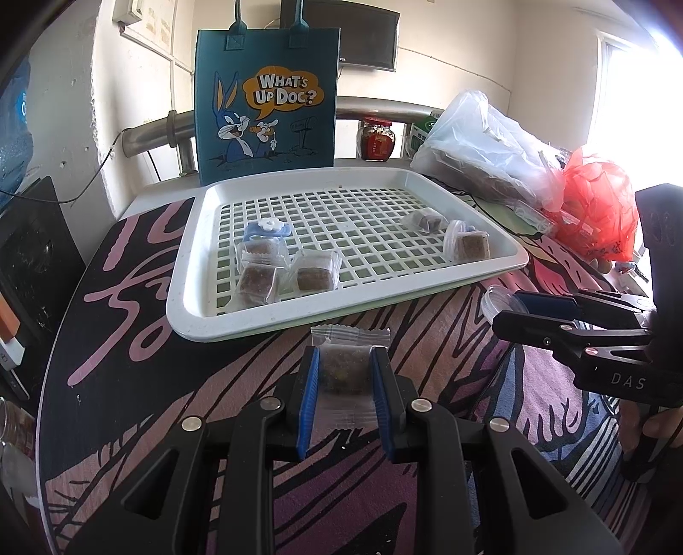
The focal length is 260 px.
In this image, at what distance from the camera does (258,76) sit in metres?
0.323

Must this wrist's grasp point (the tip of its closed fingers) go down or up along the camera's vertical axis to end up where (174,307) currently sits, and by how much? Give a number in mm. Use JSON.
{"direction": "up", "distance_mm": 22}

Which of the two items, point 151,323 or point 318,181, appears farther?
point 318,181

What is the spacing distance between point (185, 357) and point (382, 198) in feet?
0.964

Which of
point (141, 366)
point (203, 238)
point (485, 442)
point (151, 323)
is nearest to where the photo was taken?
point (485, 442)

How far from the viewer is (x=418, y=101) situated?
58.20 inches

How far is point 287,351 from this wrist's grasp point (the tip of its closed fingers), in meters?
0.050

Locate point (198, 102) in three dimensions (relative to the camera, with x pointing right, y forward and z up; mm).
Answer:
(-235, 299, 298)

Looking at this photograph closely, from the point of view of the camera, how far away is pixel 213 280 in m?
0.192

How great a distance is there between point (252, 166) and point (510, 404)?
19.27 inches

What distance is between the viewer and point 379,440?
123mm

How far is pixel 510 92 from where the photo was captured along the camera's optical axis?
154.1 centimetres

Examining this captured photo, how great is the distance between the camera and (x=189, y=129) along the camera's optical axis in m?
0.378

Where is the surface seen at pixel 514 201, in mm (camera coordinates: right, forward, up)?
(306, 378, 151)

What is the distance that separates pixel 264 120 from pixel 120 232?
0.300 m

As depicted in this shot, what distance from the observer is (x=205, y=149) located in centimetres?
35.8

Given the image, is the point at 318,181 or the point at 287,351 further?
the point at 318,181

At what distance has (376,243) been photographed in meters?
0.247

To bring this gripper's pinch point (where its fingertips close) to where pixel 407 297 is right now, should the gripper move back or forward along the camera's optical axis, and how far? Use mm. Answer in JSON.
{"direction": "forward", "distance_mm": 32}

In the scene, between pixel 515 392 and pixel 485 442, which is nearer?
pixel 485 442

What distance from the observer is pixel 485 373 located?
0.156m

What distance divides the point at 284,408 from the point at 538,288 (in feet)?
0.924

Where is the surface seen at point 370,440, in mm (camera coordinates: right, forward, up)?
(15, 123, -82)

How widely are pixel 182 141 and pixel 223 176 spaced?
0.147 m

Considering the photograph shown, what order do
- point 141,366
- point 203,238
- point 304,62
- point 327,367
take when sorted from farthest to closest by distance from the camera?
point 304,62, point 203,238, point 141,366, point 327,367

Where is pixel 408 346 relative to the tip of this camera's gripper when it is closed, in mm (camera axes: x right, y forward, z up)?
(45, 43, -6)

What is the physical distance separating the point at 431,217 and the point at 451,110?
306 millimetres
